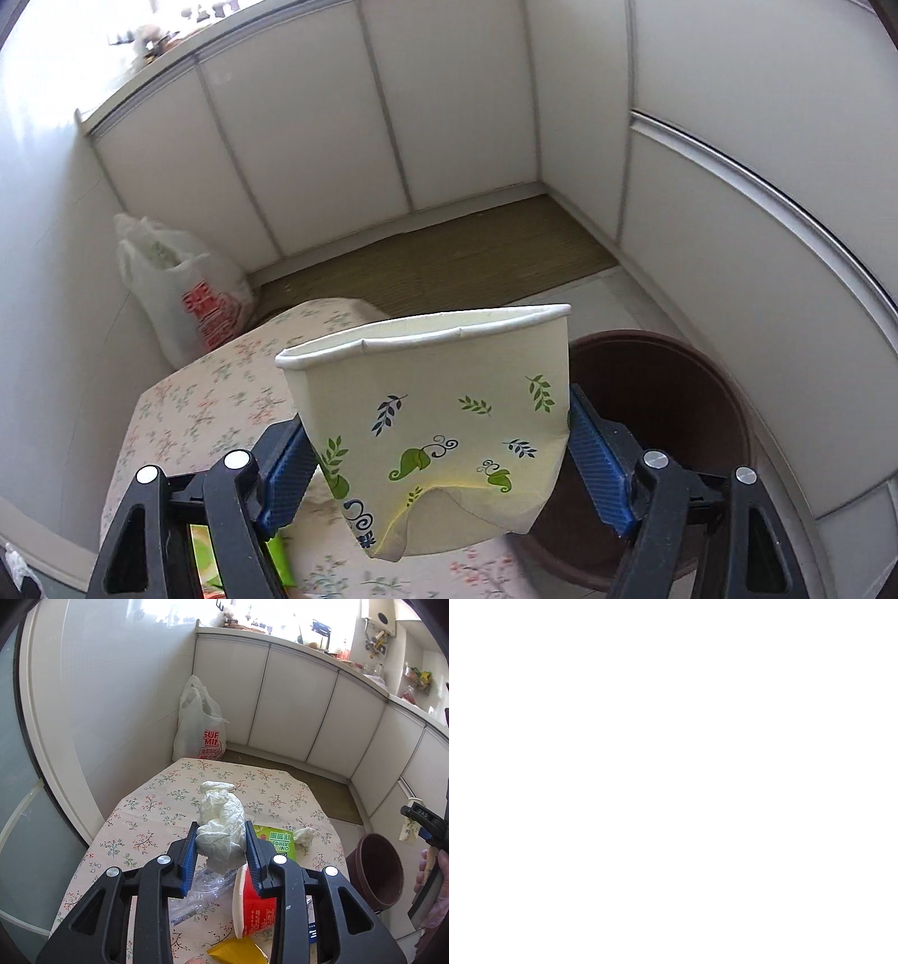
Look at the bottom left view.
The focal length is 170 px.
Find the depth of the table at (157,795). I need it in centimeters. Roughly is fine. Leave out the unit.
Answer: 43
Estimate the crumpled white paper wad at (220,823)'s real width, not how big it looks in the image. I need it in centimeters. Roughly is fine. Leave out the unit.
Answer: 3
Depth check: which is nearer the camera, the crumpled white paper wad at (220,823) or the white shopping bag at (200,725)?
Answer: crumpled white paper wad
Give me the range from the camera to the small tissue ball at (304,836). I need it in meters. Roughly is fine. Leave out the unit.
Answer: 0.35
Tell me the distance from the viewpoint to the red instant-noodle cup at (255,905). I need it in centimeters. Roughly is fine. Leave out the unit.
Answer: 18
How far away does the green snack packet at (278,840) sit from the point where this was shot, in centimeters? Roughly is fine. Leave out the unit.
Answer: 33
